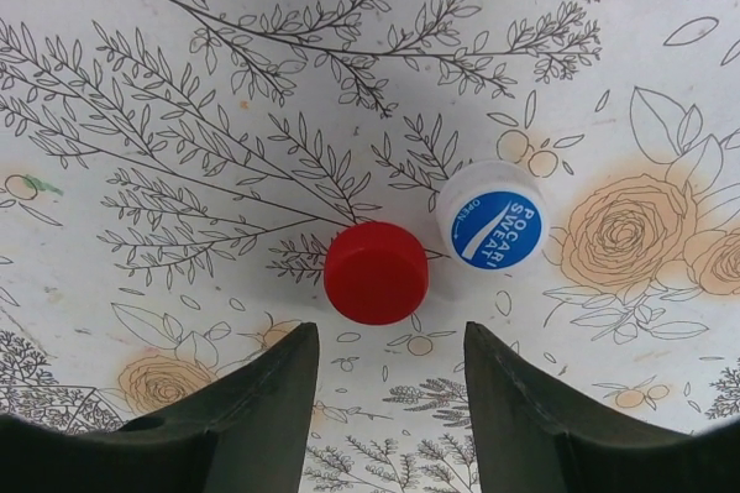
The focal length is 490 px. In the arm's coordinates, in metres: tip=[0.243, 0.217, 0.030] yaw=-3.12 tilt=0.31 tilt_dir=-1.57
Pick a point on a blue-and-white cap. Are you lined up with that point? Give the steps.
Blue-and-white cap: pixel (491, 229)
Where the gripper would land: (391, 327)
Error right in the picture ≈ 0.027 m
Error up in the picture ≈ 0.035 m
Picture right, in the arm's axes = (cos(yaw), sin(yaw)) = (cos(-3.12), sin(-3.12)) = (-1.000, -0.022)
Picture up, in the arm's axes = (-sin(yaw), cos(yaw)) = (0.022, -1.000)
Move = error right × picture right + error up × picture up = 0.027 × (-1.000, -0.022) + 0.035 × (0.022, -1.000) = (-0.026, -0.036) m
Target = tip + move = (0.243, 0.217) + (-0.026, -0.036) = (0.217, 0.181) m
Distance to move = √((-0.026)² + (-0.036)²) = 0.044 m
Lined up (within 0.02 m)? 0.044 ≥ 0.02, so no
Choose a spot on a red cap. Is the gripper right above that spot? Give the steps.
Red cap: pixel (377, 273)
Where the gripper would land: (391, 327)
Error right in the picture ≈ -0.004 m
Error up in the picture ≈ 0.020 m
Picture right, in the arm's axes = (cos(yaw), sin(yaw)) = (cos(-3.12), sin(-3.12)) = (-1.000, -0.022)
Picture up, in the arm's axes = (-sin(yaw), cos(yaw)) = (0.022, -1.000)
Move = error right × picture right + error up × picture up = -0.004 × (-1.000, -0.022) + 0.020 × (0.022, -1.000) = (0.004, -0.020) m
Target = tip + move = (0.243, 0.217) + (0.004, -0.020) = (0.247, 0.197) m
Distance to move = √(0.004² + (-0.020)²) = 0.02040 m
Lined up (within 0.02 m)? 0.02040 ≥ 0.02, so no
